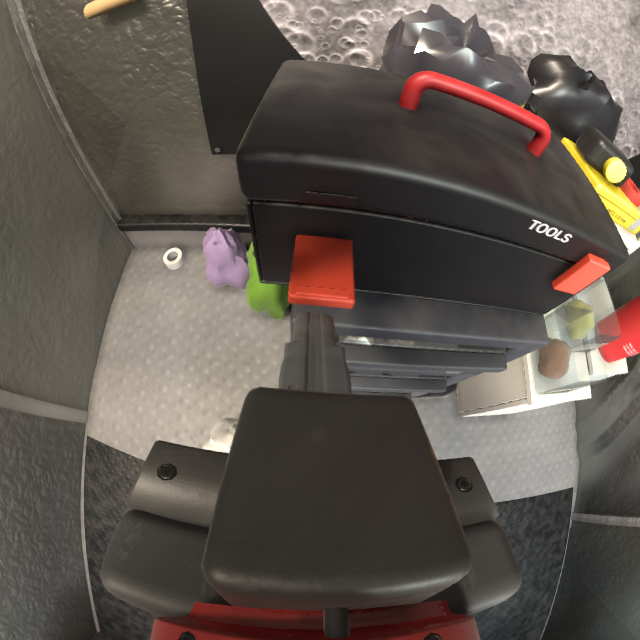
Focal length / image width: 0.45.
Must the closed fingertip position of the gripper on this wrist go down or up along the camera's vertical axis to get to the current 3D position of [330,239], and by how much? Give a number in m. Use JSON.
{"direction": "up", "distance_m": 0.054}

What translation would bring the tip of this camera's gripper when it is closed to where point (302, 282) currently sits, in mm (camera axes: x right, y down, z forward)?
(-6, -24, -14)

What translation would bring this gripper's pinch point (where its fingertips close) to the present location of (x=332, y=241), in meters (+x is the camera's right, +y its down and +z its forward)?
(0.012, -0.052, 0.006)

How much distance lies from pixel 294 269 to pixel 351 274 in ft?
0.106

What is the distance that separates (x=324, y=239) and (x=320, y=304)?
0.153ft

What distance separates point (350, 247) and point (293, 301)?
0.171 ft

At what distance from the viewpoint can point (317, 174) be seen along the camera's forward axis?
133 mm

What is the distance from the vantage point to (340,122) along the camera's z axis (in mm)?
138

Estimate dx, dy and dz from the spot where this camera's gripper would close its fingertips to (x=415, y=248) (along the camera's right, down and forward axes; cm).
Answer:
(7.1, -5.4, 2.1)

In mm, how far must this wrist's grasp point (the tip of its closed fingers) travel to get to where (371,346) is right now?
120

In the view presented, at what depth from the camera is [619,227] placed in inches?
11.36

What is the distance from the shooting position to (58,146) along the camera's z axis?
52.9 cm

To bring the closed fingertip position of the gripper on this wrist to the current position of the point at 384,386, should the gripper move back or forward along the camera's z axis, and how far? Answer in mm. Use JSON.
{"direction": "forward", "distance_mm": 242}

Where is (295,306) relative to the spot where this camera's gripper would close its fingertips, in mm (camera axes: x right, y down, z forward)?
(-17, -15, 76)

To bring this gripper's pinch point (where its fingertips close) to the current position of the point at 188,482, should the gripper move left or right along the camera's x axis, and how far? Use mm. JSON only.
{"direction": "left", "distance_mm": 24}

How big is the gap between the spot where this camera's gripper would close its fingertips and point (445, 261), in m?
0.114

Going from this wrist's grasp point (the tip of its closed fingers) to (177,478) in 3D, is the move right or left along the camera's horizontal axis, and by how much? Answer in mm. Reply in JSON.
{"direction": "left", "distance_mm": 26}

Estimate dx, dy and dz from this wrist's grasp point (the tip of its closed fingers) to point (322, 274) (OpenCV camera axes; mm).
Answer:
(5, -29, -10)

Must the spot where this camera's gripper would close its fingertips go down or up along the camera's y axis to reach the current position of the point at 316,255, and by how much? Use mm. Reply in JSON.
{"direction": "up", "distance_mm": 42}

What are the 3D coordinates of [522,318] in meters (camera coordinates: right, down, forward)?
(0.225, -0.002, 0.265)
